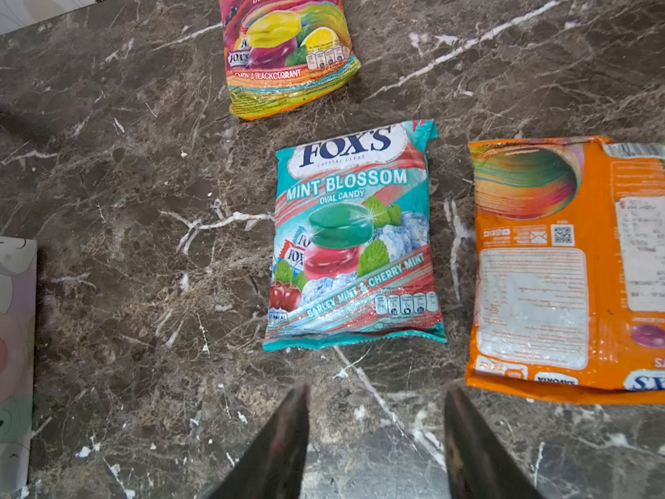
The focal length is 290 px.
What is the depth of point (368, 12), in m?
0.282
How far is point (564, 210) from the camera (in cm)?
17.0
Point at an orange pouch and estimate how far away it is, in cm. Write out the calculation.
Location: (594, 326)
Endpoints: (604, 137), (604, 403)
Span in the image = 403 − 137 = 266 px
Actual span ≈ 14.4 cm
Depth = focal length × actual span / span in the image = 290 × 14.4 / 266 = 15.7 cm
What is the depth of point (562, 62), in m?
0.229
